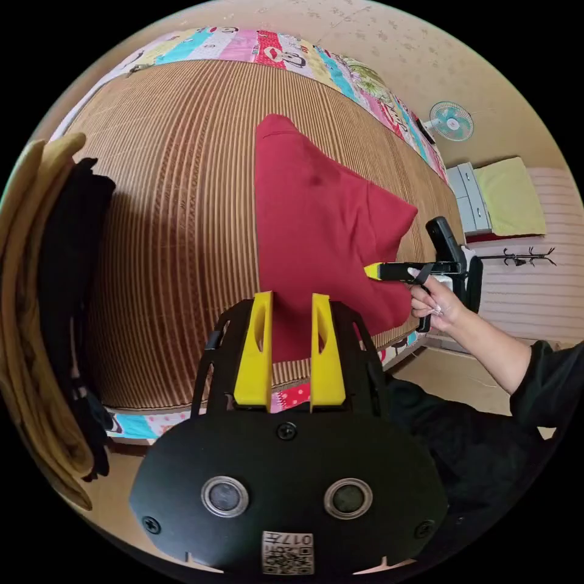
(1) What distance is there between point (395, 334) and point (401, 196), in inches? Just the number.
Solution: 18.5
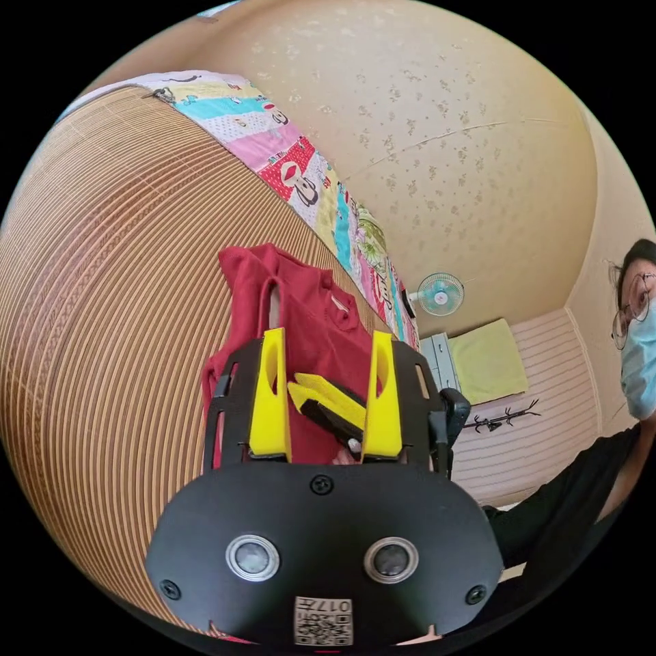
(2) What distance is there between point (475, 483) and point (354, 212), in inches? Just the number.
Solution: 135.2
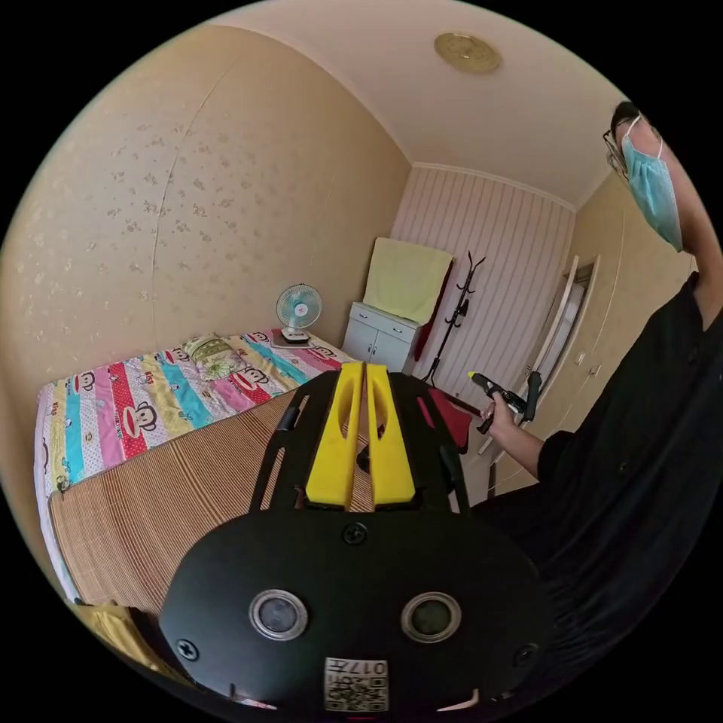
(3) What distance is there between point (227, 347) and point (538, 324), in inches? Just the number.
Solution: 133.1
